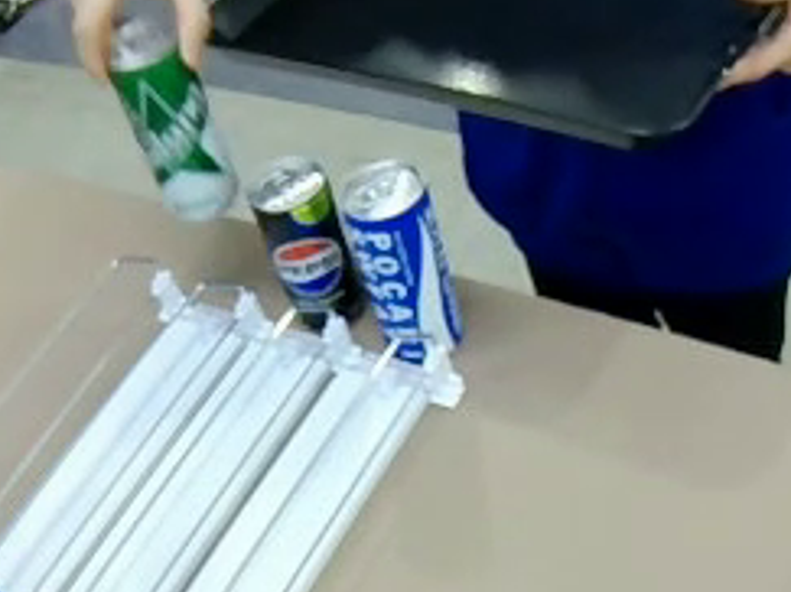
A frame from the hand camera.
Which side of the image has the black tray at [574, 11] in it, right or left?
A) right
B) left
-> A)
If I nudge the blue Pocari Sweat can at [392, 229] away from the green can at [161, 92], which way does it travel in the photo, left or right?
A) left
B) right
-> B)
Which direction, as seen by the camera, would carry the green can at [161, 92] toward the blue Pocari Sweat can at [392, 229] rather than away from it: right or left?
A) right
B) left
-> A)
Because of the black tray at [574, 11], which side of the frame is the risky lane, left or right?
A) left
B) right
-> B)
